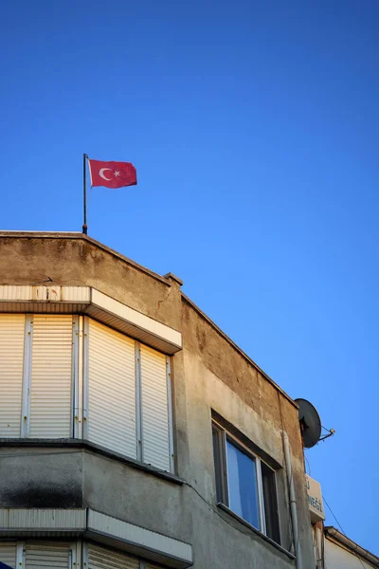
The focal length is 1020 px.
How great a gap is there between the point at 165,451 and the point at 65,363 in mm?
2189

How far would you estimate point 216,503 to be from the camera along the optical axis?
673 inches

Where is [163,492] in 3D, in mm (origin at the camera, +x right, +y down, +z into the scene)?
(-399, 3187, 15594)

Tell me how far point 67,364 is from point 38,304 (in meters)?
1.06

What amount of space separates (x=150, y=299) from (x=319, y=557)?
11699mm

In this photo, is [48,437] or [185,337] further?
[185,337]

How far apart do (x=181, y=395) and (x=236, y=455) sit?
279 cm

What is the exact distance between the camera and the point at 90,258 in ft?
54.5

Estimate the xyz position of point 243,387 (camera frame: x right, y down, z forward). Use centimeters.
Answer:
(103, 199, 1967)

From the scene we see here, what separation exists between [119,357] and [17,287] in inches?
78.1

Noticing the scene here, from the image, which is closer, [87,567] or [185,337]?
[87,567]

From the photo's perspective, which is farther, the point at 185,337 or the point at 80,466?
the point at 185,337

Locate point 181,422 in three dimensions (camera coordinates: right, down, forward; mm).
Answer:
(-133, 2271, 16766)

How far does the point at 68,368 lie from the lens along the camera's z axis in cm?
1567

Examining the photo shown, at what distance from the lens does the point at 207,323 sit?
742 inches

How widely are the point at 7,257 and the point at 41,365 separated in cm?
189

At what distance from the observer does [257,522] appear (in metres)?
19.3

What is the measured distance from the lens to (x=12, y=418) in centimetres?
1509

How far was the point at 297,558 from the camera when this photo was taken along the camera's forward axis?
19.6 metres

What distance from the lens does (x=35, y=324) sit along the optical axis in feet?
52.6

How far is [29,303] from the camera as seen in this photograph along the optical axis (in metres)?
15.9
